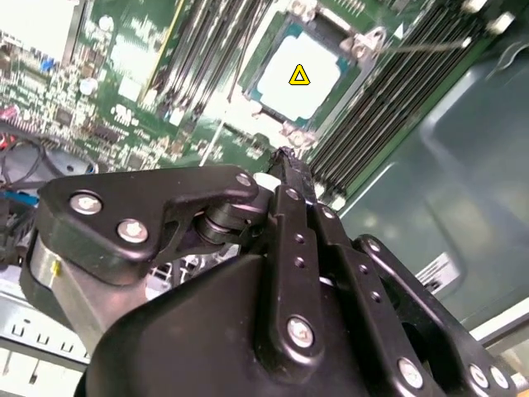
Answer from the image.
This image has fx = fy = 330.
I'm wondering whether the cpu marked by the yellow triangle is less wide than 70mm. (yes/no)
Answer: yes
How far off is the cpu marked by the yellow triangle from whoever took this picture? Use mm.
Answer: approx. 211mm
